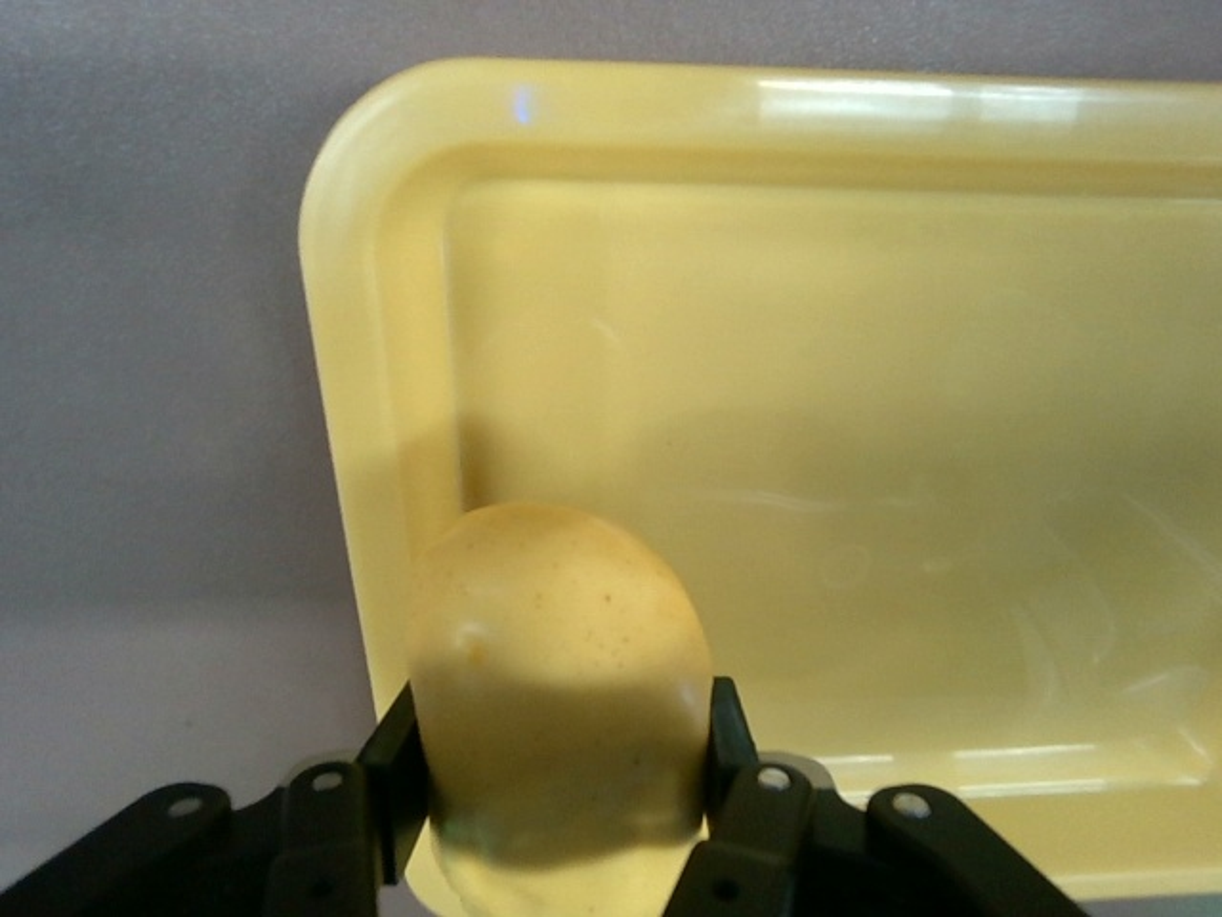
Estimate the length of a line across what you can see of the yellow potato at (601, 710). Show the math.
True size ≈ 5.0 cm
Endpoints: (419, 710), (707, 710)
Size in the image = 707 - 419 = 288 px
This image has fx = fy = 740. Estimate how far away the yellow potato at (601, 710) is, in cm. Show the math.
Depth = focal length * true size / size in the image = 740 * 5.0 / 288 = 12.8 cm
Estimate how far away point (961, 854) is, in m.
0.10
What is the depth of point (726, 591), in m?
0.23
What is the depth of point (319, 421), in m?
0.20
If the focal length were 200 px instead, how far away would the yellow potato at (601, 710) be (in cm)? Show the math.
Depth = focal length * true size / size in the image = 200 * 5.0 / 288 = 3.5 cm
